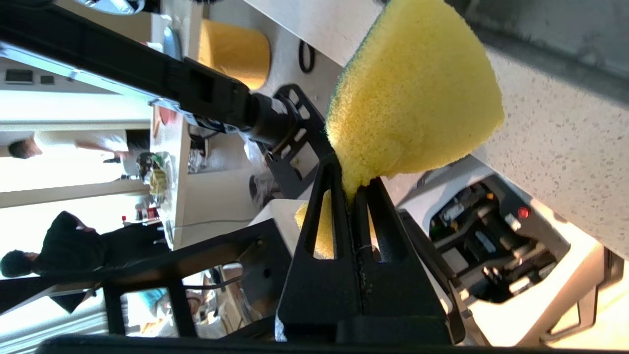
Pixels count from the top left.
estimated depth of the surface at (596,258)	0.76 m.
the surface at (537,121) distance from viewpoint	0.29 m.
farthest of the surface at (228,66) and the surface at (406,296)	The surface at (228,66).
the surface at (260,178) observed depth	2.14 m.
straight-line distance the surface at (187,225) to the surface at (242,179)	0.70 m.
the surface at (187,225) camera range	1.61 m.
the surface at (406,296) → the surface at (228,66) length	2.30 m.
